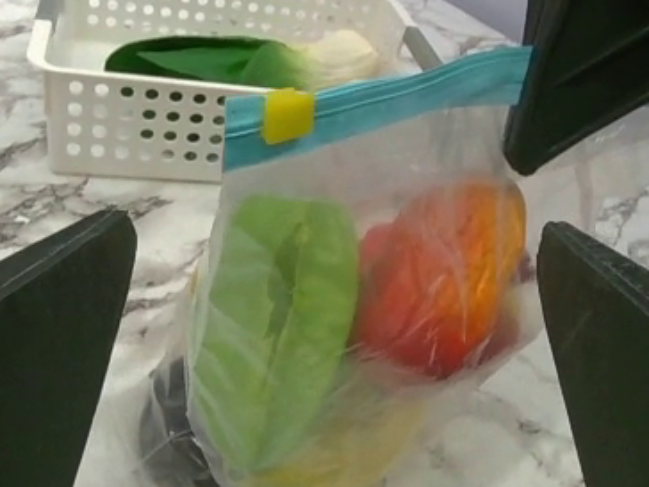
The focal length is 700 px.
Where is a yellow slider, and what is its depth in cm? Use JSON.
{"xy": [287, 118], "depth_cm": 15.7}
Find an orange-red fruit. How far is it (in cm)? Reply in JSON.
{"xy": [443, 270], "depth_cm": 23.7}
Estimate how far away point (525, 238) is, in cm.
27.9
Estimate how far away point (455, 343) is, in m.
0.241
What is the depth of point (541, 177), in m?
0.289
